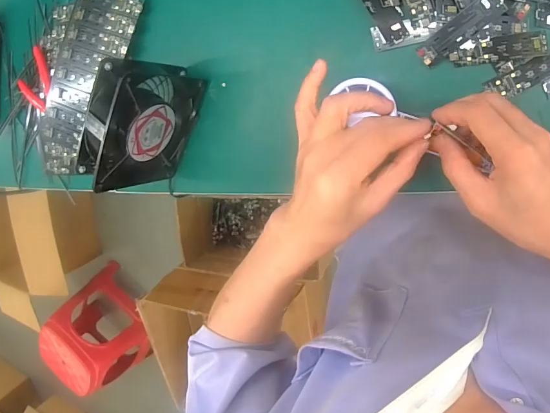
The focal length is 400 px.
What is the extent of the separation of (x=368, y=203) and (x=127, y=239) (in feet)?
4.72

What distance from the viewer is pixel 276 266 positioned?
34.1 centimetres

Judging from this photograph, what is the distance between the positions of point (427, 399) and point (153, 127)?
32.5 centimetres

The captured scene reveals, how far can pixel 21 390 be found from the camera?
7.414 ft

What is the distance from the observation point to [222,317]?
377 millimetres

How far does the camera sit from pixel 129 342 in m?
1.53

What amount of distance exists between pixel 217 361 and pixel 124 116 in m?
0.25

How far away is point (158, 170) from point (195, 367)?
210 millimetres

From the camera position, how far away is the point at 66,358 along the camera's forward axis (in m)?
1.28

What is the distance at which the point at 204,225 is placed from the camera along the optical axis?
1.19 meters

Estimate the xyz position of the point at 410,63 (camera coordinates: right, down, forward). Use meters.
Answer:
(0.122, -0.129, 0.329)

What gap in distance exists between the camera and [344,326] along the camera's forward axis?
34.0cm

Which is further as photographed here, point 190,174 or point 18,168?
point 18,168

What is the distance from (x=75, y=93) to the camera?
43.2cm

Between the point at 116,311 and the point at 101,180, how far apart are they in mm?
1918

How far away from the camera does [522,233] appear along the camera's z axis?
0.782ft

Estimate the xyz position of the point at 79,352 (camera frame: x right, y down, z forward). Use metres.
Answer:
(-0.723, 0.540, 1.254)

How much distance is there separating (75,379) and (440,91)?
154.2 cm

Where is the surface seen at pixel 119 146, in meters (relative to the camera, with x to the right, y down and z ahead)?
(-0.148, -0.052, 0.354)
